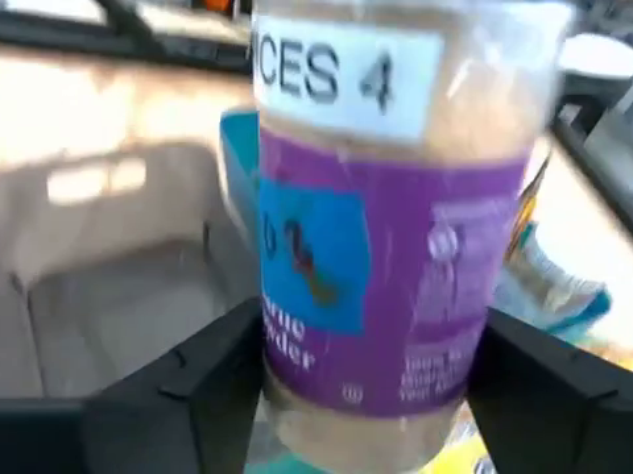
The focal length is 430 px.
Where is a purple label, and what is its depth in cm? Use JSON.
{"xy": [384, 232], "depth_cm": 6.3}
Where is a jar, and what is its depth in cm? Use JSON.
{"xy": [405, 84], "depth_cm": 5.5}
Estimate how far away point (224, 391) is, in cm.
7.2
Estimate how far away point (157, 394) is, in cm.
5.9
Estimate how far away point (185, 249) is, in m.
0.30
